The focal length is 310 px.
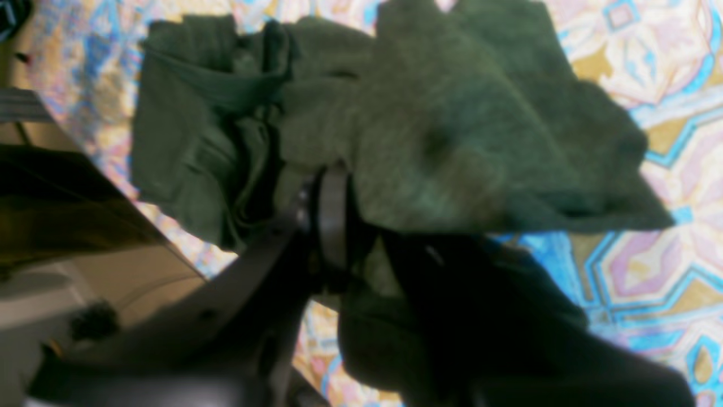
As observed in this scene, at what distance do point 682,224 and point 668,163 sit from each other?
0.026 metres

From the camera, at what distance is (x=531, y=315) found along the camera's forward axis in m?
0.060

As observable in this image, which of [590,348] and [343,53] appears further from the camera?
[343,53]

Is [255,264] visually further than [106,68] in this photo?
No

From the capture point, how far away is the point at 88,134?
384 millimetres

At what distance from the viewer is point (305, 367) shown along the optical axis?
0.237m

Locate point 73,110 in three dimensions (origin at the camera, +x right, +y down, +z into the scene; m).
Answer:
(-0.377, -0.122, 0.400)

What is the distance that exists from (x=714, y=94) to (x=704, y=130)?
1.4 centimetres

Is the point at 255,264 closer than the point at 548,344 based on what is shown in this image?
No

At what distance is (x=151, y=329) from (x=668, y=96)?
18.8 centimetres

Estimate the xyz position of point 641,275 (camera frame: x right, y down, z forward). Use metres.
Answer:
(0.123, 0.031, 0.134)

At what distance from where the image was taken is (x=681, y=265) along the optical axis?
0.417 feet

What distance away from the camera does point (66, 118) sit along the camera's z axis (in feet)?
1.351

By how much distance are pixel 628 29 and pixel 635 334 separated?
0.437 ft

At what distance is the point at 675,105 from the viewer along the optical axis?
0.124 meters

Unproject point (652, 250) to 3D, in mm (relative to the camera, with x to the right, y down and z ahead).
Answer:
(125, 20, 131)

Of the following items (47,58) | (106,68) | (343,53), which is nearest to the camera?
(343,53)

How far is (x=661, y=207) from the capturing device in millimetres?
126

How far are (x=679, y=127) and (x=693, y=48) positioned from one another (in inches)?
1.21

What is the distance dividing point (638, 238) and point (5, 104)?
837mm

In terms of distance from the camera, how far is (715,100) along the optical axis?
11.8 centimetres

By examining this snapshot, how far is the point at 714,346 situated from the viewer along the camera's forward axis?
0.125 m

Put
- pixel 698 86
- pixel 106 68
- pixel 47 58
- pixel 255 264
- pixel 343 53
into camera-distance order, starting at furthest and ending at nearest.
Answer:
1. pixel 47 58
2. pixel 106 68
3. pixel 343 53
4. pixel 698 86
5. pixel 255 264
